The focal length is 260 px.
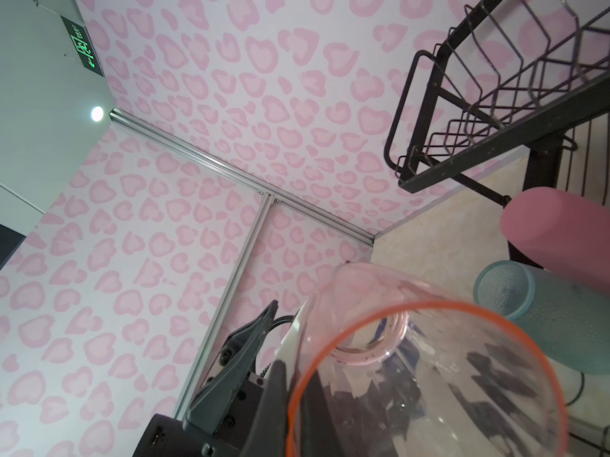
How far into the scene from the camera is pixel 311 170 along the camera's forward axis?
75.5 centimetres

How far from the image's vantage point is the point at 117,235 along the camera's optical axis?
70.9cm

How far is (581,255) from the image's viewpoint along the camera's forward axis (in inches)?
10.17

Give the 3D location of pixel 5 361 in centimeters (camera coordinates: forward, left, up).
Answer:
(55.6, 70.1, -29.1)

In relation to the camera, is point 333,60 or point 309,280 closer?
point 333,60

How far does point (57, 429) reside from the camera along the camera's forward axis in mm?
550

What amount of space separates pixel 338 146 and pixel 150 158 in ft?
1.98

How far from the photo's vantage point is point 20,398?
0.55 meters

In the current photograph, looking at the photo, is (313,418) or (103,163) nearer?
(313,418)

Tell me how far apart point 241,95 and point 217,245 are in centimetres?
41.1

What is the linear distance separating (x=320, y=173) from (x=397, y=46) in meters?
0.36

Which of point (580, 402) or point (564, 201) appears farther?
point (580, 402)

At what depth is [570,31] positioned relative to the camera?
0.36m

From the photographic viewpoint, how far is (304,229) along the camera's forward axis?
902 millimetres

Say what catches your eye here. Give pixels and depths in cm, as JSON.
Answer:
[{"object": "pink tumbler", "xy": [577, 237], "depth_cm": 25.2}, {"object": "frosted blue-grey tumbler", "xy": [561, 320], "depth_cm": 23.5}]

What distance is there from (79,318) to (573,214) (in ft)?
3.08

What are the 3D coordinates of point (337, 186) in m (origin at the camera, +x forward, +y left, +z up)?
(0.779, -0.096, 0.118)

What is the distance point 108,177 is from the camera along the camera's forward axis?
745 millimetres
